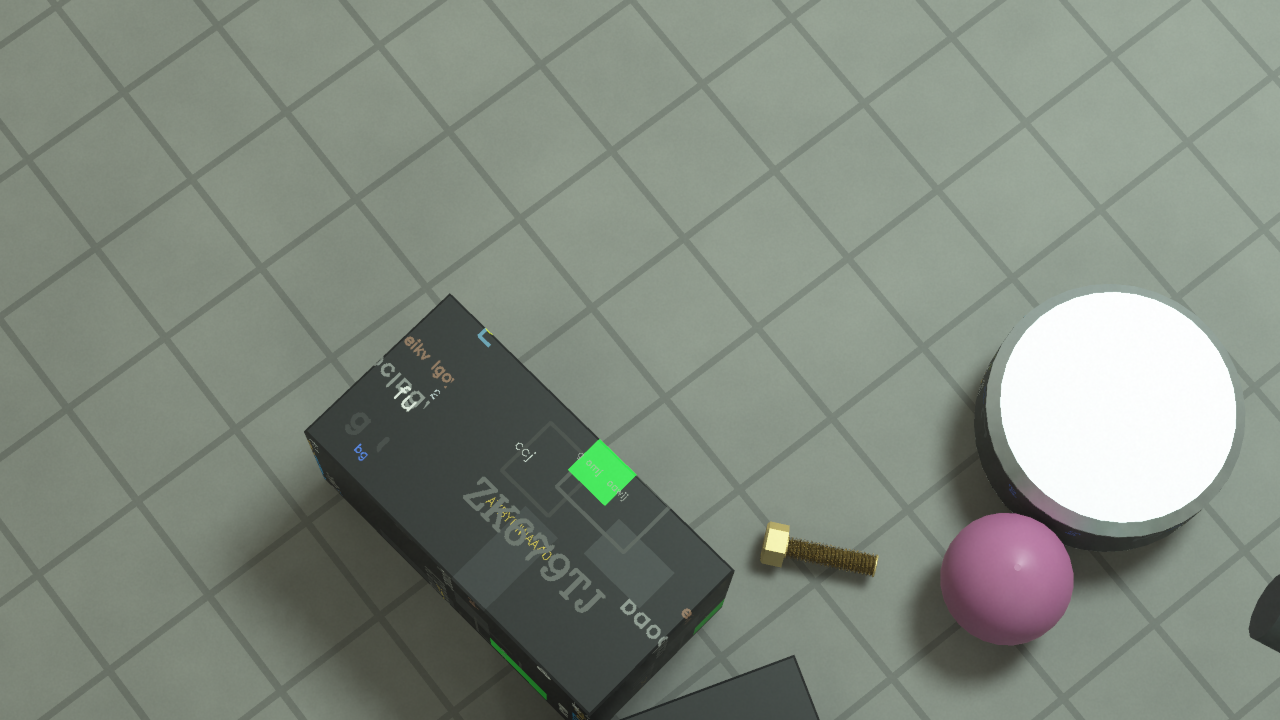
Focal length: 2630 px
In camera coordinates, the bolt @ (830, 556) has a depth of 0.87 meters.
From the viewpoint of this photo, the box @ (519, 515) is 0.80 meters away.
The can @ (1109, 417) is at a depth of 0.85 meters.
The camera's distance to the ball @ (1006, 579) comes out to 0.83 meters.
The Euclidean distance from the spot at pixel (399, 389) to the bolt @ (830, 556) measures 0.16 meters.
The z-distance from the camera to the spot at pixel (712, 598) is 0.81 meters.
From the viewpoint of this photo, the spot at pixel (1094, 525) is 0.85 meters away.
